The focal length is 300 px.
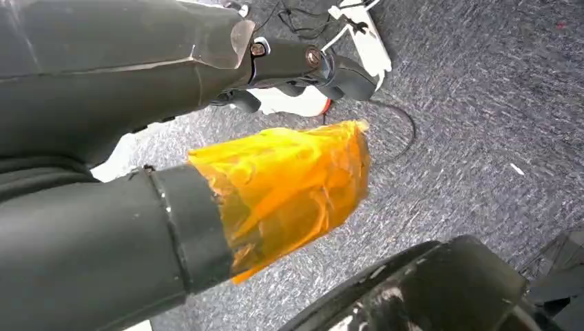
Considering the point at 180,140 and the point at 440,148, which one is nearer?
the point at 440,148

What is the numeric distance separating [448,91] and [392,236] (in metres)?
0.262

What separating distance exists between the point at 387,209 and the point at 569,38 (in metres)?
0.349

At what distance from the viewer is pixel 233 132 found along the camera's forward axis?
0.850 meters

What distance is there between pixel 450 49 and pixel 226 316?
810 mm

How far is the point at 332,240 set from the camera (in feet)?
1.979

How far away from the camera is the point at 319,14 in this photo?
0.628 m

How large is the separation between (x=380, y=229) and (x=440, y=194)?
0.400 ft

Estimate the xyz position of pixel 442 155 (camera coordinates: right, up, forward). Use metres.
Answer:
(0.238, 0.019, 0.482)

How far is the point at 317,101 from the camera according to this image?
630 millimetres

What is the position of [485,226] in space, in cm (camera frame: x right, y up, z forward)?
(27.8, -8.8, 43.1)

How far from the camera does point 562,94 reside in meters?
0.392

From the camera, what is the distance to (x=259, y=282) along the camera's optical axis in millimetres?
733

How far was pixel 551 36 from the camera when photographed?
15.95 inches

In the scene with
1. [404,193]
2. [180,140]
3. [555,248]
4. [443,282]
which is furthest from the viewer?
[180,140]

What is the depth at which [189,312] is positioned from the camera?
912mm

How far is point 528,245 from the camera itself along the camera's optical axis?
0.396 metres

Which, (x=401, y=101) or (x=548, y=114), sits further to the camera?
(x=401, y=101)

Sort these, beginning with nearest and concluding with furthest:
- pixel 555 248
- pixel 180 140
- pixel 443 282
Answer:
1. pixel 443 282
2. pixel 555 248
3. pixel 180 140

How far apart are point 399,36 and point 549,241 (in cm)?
40.3

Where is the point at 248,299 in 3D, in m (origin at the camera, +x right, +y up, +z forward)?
(-0.125, -0.339, 0.753)

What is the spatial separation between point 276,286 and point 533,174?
550 mm

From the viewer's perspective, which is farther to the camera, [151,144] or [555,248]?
[151,144]
